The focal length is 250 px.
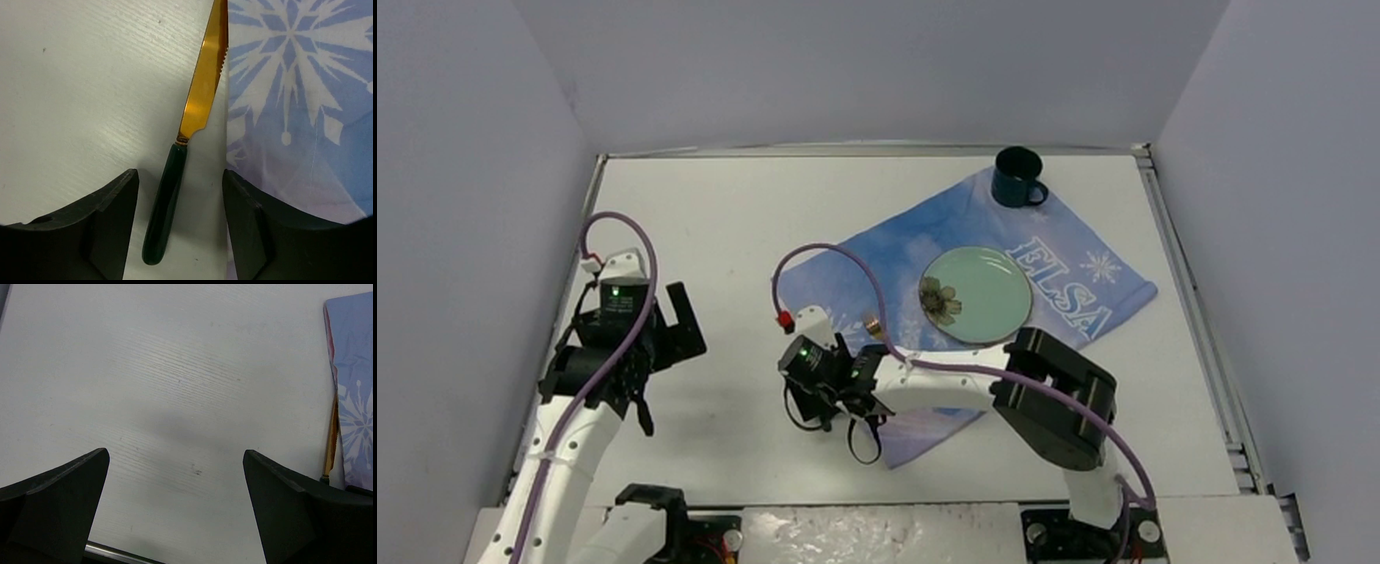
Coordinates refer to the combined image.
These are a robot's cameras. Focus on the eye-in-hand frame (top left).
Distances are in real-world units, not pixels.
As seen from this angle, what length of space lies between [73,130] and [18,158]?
0.139 ft

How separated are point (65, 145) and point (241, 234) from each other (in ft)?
0.38

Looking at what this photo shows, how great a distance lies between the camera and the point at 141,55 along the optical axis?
0.463ft

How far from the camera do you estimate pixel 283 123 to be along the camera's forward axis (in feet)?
0.47

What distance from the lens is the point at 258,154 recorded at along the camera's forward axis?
0.483ft

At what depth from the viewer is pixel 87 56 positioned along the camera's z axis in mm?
142

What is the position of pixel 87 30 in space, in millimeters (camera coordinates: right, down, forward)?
(-57, -63, 139)

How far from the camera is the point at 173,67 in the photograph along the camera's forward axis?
0.14 metres

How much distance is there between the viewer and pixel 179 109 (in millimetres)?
146

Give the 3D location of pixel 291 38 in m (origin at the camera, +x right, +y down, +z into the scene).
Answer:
(0.057, -0.054, 0.134)

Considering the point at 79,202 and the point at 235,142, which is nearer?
the point at 79,202

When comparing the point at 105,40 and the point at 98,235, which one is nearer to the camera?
the point at 98,235

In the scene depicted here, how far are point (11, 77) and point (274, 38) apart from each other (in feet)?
0.51

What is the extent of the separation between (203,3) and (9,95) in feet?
0.42

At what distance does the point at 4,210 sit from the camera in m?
0.16

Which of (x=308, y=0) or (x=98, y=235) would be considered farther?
(x=308, y=0)

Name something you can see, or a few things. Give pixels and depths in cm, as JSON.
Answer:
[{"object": "cloth", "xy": [294, 85], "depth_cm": 13.8}, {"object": "dark green handle", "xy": [166, 204], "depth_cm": 15.3}, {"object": "gold blade", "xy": [203, 85], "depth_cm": 14.2}]

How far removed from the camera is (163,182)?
0.496 ft
